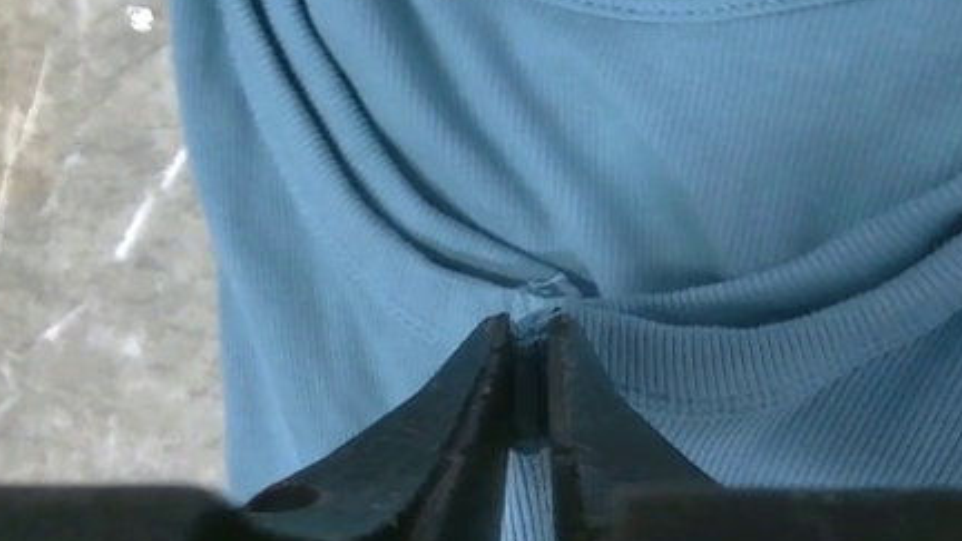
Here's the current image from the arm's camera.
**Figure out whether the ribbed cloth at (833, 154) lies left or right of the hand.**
Right.

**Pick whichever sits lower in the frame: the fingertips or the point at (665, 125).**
The fingertips.

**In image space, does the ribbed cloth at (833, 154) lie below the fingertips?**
No.

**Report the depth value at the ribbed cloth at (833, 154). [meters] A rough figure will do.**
Around 0.16 meters.

